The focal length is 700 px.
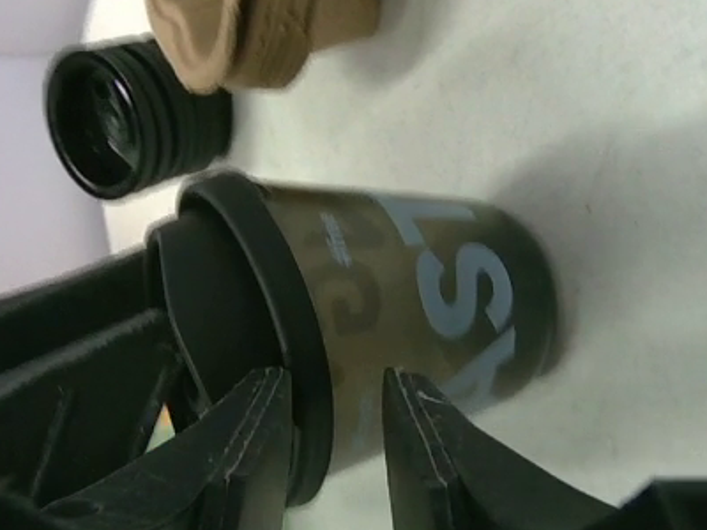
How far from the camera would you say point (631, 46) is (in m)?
0.18

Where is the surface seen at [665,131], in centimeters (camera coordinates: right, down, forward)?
(7.6, -3.3, 17.1)

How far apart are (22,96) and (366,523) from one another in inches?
29.70

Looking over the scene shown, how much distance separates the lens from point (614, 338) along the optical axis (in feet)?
0.63

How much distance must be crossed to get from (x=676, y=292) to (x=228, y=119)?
310 mm

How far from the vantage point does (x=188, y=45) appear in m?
0.26

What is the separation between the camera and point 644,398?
18.4 centimetres

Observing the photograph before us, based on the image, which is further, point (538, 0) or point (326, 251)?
point (538, 0)

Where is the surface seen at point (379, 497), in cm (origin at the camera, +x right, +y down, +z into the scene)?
(1.2, 10.6, 31.8)

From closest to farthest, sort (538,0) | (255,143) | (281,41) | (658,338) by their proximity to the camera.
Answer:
(658,338)
(538,0)
(281,41)
(255,143)

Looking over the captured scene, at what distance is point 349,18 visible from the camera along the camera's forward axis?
258mm

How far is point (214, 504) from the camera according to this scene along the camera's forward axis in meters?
0.08

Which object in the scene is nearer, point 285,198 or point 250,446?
point 250,446

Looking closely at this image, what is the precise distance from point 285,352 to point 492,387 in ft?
0.24

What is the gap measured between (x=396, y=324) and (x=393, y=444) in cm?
4.0

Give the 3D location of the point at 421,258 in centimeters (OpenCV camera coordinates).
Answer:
(1.7, -0.2, 17.6)

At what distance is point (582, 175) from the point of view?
19.5 cm

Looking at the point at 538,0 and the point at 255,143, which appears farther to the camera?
the point at 255,143

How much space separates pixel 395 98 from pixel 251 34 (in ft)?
0.22

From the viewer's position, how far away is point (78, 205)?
86.6 centimetres

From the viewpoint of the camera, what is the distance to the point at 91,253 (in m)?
0.86

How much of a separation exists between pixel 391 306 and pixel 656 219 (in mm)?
71

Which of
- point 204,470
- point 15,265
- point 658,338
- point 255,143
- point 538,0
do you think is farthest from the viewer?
point 15,265
